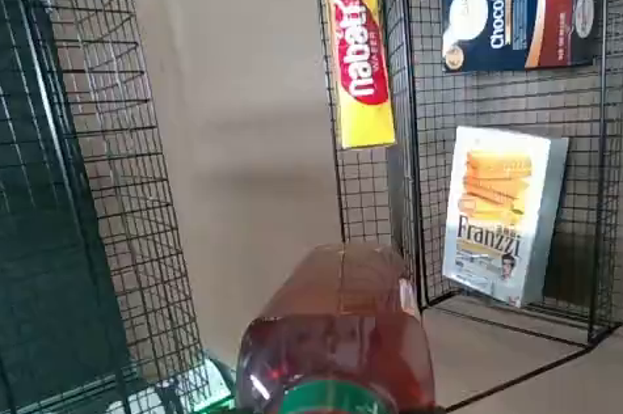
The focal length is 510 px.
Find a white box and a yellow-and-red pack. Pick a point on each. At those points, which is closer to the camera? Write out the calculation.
White box: pixel (504, 212), depth ≈ 46.6 cm
Yellow-and-red pack: pixel (360, 49), depth ≈ 32.3 cm
Comparison: 32.3 < 46.6
Closer to the camera: yellow-and-red pack
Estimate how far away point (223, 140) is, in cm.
90.8
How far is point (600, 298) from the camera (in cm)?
47.1
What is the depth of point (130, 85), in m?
1.13
